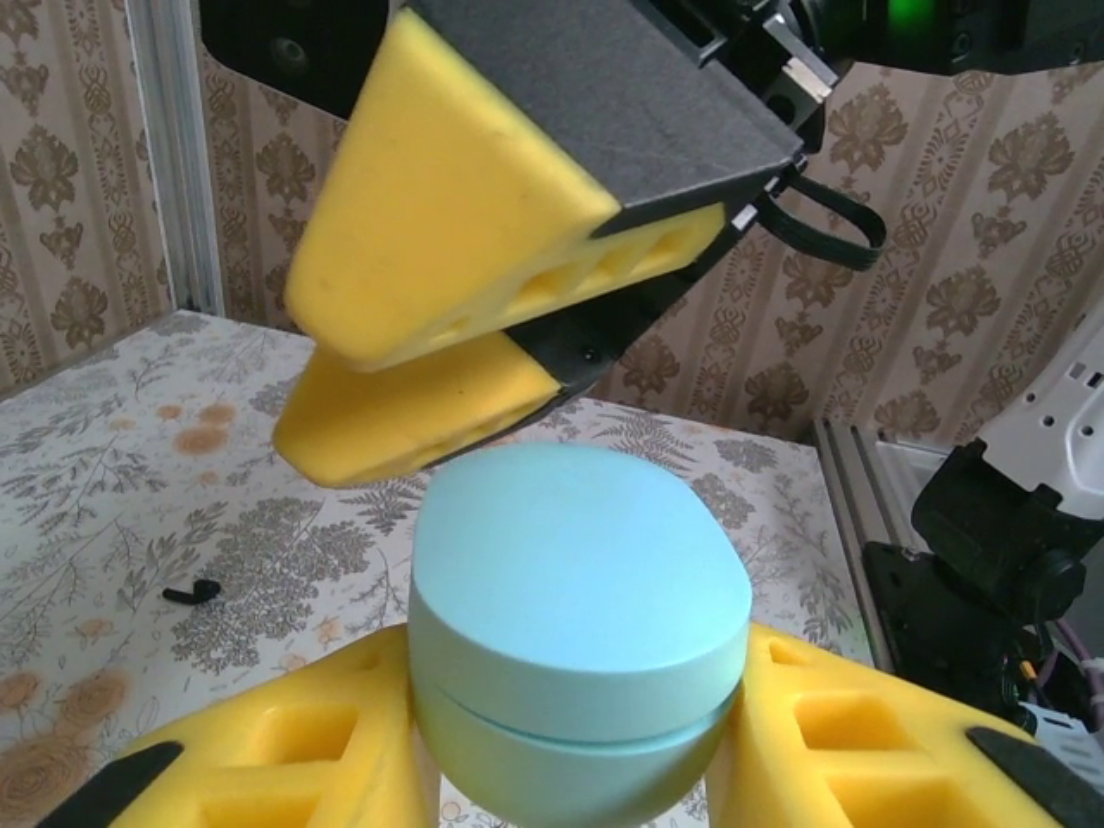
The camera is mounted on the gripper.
To fit around the lid, the fingers should spread 3.6 cm.
From the viewpoint of this photo, the lid is 7.0 cm away.
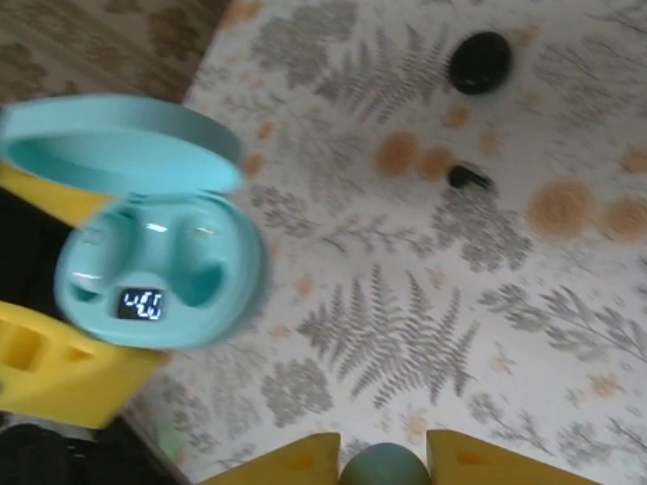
To fit around the black round disc at pixel (480, 59), the fingers should spread 4.7 cm.
From the viewpoint of this photo, the black round disc at pixel (480, 59) is 39.8 cm away.
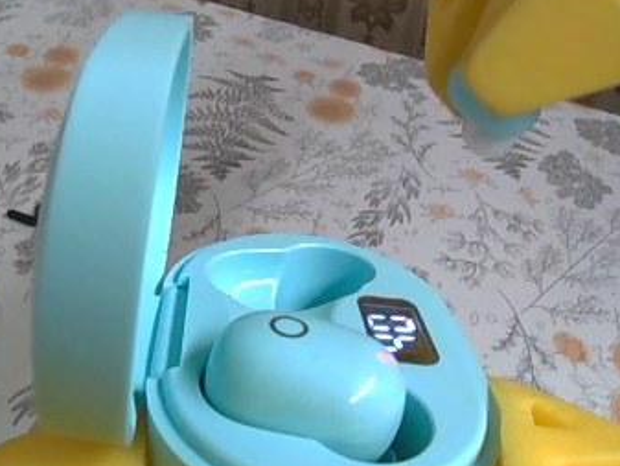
From the viewpoint of this photo, the earbud is 7.0 cm away.
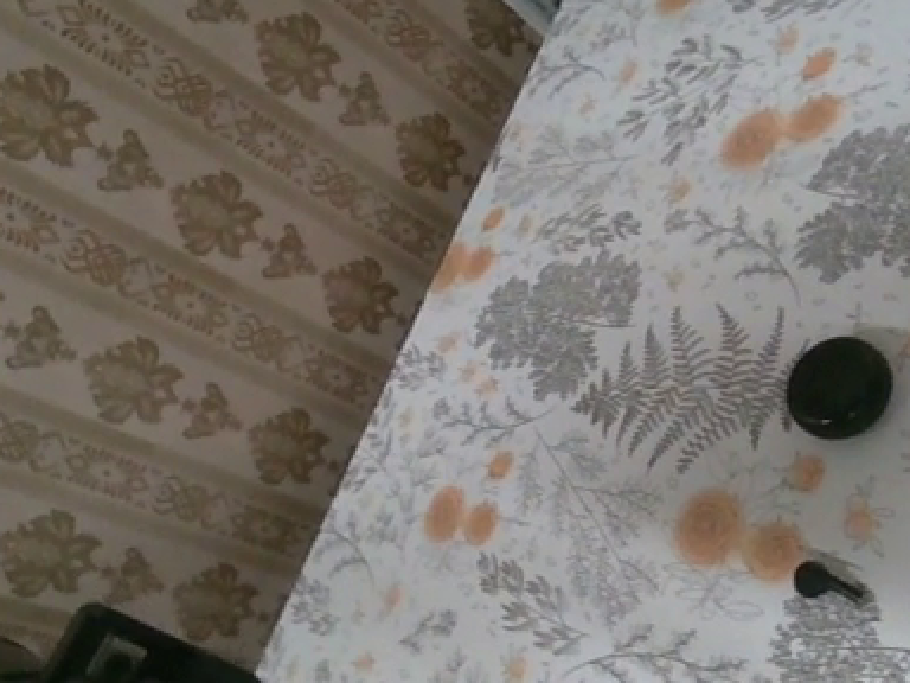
From the viewpoint of this photo, the black round disc at pixel (840, 387) is 41.6 cm away.
